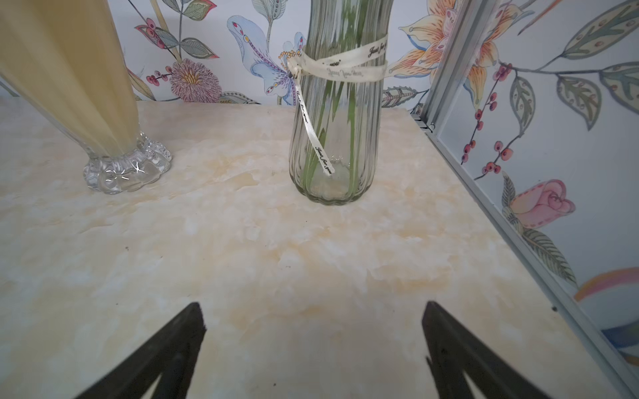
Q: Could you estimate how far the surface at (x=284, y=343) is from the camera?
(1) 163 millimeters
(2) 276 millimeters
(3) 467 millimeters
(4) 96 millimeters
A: 1
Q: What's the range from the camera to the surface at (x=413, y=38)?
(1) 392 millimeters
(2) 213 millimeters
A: 1
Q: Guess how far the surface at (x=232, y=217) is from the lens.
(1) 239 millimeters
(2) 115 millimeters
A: 1
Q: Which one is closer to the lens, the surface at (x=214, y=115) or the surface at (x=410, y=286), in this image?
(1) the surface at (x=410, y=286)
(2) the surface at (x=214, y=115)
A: 1
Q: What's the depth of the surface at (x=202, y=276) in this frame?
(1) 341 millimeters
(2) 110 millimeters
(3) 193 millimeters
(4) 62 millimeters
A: 3
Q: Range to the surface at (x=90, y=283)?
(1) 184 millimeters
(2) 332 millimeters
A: 1
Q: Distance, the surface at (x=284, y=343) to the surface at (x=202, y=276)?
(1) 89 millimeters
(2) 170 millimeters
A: 1
